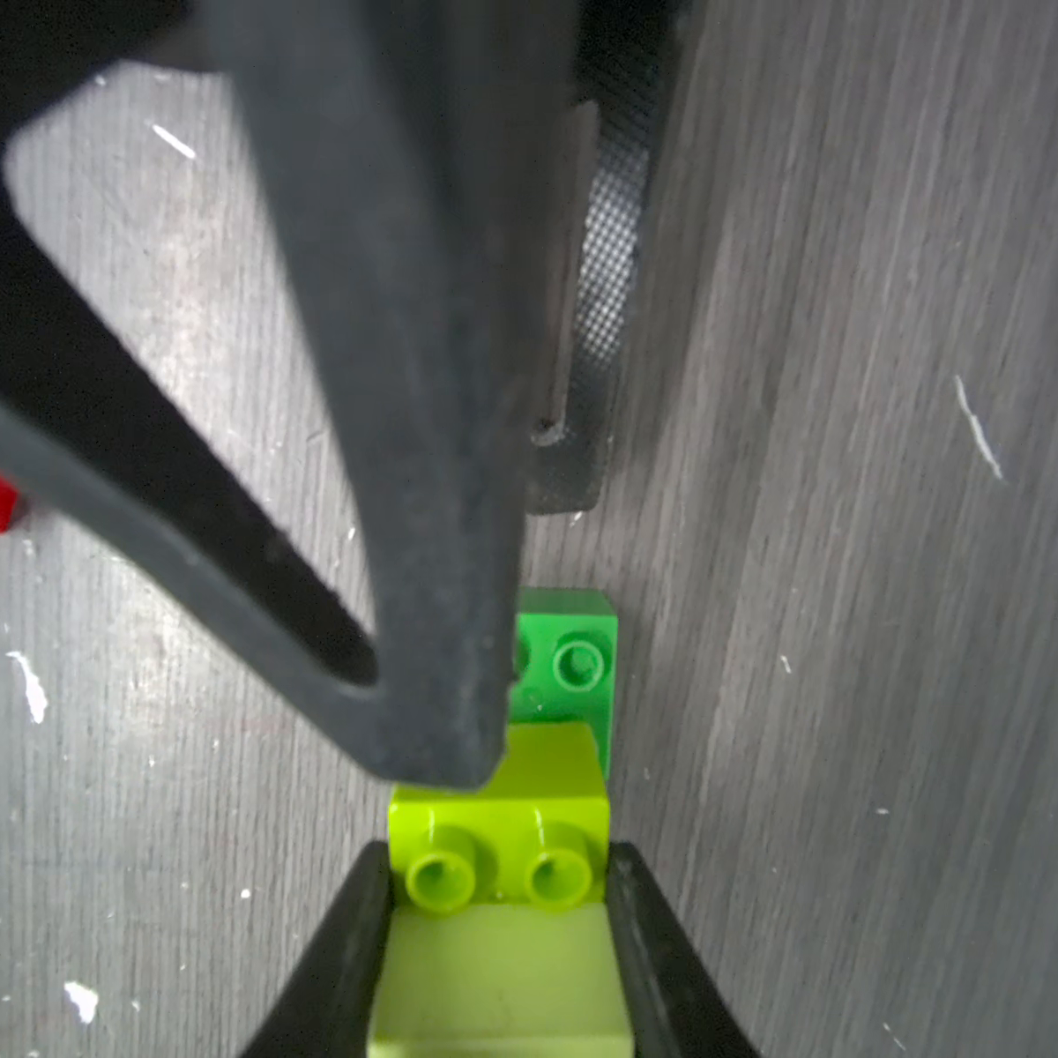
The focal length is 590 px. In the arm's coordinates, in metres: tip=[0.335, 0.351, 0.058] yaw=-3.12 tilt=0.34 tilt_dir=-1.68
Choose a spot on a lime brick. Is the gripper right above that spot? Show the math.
Lime brick: at (502, 982)
Spot straight below the gripper: (526, 870)
Error right in the picture ≈ -0.004 m
Error up in the picture ≈ -0.001 m
Picture right, in the arm's axes = (cos(yaw), sin(yaw)) = (cos(-3.12), sin(-3.12)) = (-1.000, -0.022)
Picture up, in the arm's axes = (-sin(yaw), cos(yaw)) = (0.022, -1.000)
Move = error right × picture right + error up × picture up = -0.004 × (-1.000, -0.022) + (-0.001) × (0.022, -1.000) = (0.004, 0.001) m
Goal = tip + move = (0.335, 0.351) + (0.004, 0.001) = (0.339, 0.352) m
Distance to move = √(0.004² + 0.001²) = 0.004 m
Lined up (within 0.02 m)? 0.004 < 0.02, so yes
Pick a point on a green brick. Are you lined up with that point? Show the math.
Green brick: at (513, 843)
Spot straight below the gripper: (526, 870)
Error right in the picture ≈ -0.003 m
Error up in the picture ≈ 0.011 m
Picture right, in the arm's axes = (cos(yaw), sin(yaw)) = (cos(-3.12), sin(-3.12)) = (-1.000, -0.022)
Picture up, in the arm's axes = (-sin(yaw), cos(yaw)) = (0.022, -1.000)
Move = error right × picture right + error up × picture up = -0.003 × (-1.000, -0.022) + 0.011 × (0.022, -1.000) = (0.003, -0.011) m
Goal = tip + move = (0.335, 0.351) + (0.003, -0.011) = (0.338, 0.340) m
Distance to move = √(0.003² + (-0.011)²) = 0.011 m
Lined up (within 0.02 m)? 0.011 < 0.02, so yes
